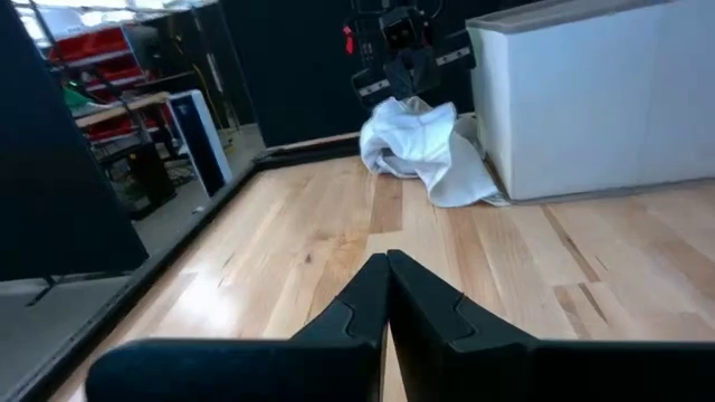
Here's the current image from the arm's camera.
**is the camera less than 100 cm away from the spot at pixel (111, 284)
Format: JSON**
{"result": false}

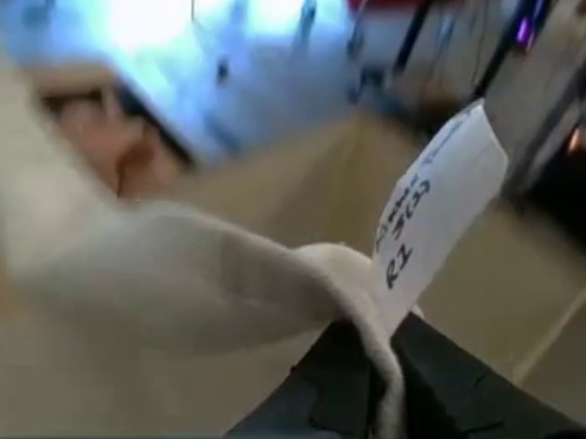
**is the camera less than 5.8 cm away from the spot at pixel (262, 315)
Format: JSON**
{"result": false}

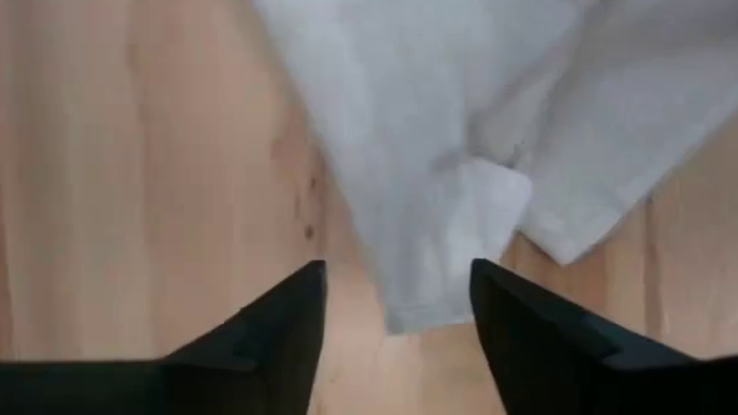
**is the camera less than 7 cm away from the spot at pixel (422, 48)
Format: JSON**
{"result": false}

